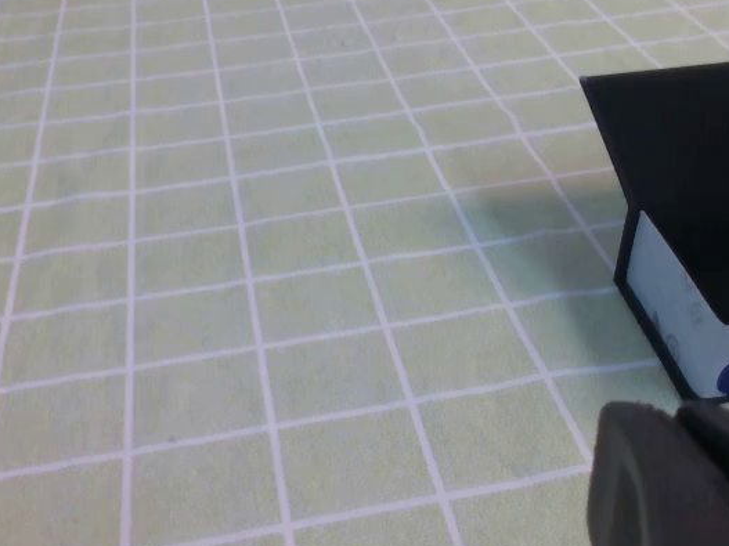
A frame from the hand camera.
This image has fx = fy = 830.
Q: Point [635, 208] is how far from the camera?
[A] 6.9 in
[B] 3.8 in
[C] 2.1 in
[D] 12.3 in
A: [D] 12.3 in
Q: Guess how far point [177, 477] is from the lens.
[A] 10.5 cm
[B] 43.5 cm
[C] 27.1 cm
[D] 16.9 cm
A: [C] 27.1 cm
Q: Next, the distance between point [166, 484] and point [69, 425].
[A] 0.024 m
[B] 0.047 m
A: [B] 0.047 m
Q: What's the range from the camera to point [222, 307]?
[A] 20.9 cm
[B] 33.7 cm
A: [B] 33.7 cm
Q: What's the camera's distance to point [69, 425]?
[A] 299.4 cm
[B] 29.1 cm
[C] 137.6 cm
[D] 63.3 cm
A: [B] 29.1 cm
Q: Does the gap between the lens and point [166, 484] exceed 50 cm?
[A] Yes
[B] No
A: [B] No
